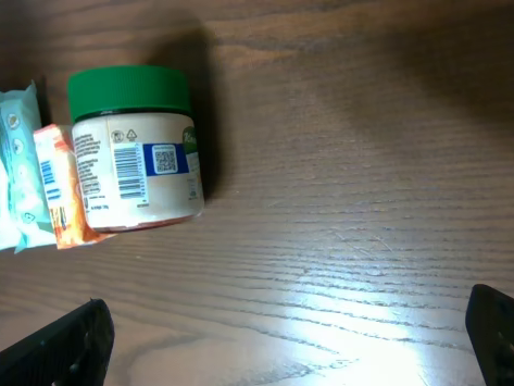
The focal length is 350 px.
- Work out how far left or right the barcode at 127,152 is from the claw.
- The lateral offset of the barcode at 127,152 from the gripper fingertips is 0.077 meters to the left.
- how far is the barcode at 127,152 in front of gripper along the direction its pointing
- Looking down the gripper's axis, the fingertips are behind the barcode at 127,152 by 0.097 meters.
